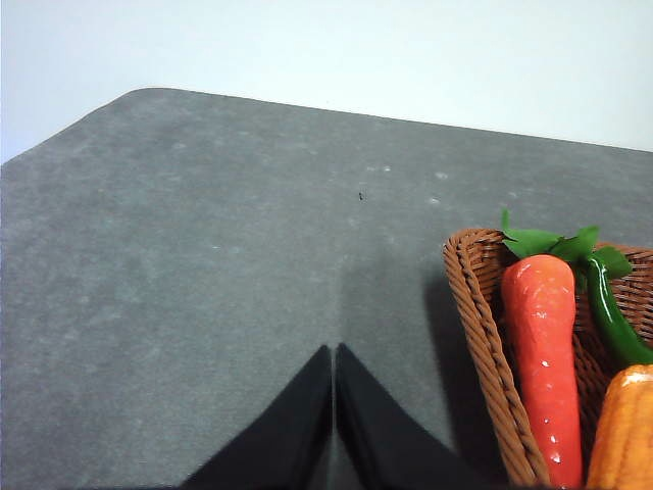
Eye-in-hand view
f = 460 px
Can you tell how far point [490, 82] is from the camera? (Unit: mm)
The camera is 690 mm from point [490, 82].
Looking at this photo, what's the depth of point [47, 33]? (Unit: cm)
Around 68.4 cm.
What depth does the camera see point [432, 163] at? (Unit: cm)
58.7 cm from the camera.
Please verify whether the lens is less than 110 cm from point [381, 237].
yes
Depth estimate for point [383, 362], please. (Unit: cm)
It's about 29.2 cm away.
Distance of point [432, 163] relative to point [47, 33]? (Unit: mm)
~595 mm
